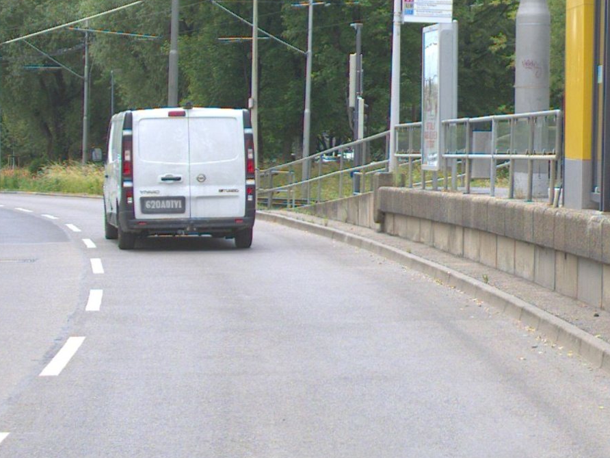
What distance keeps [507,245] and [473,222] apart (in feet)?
6.36

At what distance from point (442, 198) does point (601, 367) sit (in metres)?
14.1

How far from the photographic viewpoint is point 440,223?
30.7 meters

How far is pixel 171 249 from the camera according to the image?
32.2m

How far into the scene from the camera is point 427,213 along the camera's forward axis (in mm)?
31105

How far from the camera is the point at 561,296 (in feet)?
69.0

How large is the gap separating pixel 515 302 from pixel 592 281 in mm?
1126

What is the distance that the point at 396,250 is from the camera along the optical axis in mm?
30670

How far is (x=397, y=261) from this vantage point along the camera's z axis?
2894 cm

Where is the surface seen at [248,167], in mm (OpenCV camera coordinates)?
(-751, -820, 31435)

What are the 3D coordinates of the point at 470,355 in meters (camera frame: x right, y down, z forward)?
(1.19, 0.90, 16.83)

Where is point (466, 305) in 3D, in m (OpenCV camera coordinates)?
(1.48, 0.70, 21.59)

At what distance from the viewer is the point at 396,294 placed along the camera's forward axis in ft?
76.4

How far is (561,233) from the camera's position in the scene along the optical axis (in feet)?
69.4

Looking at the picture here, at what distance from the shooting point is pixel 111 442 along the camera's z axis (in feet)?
39.7
